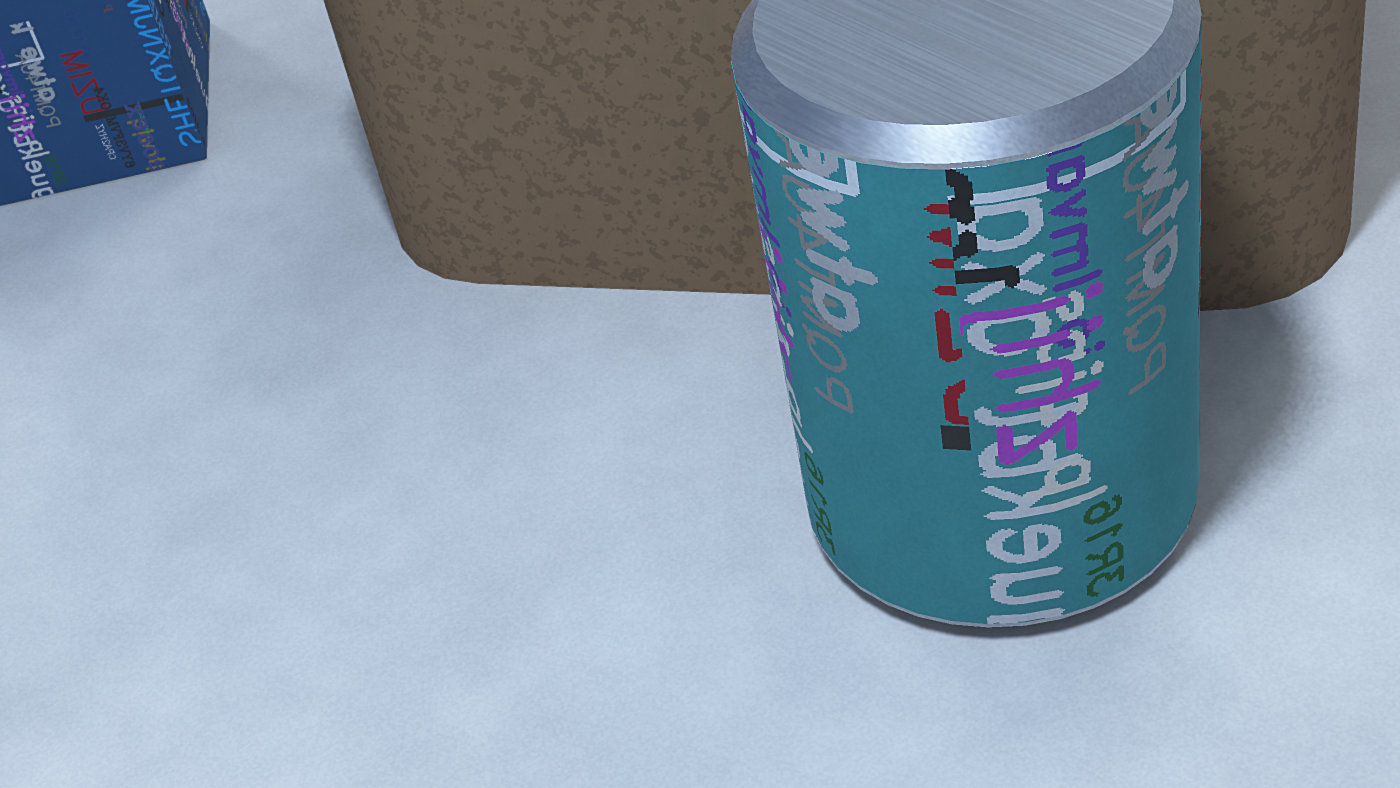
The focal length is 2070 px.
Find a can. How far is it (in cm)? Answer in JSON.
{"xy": [984, 288], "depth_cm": 31.8}
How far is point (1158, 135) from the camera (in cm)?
31.2
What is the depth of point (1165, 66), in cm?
31.0
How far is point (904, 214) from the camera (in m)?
0.311
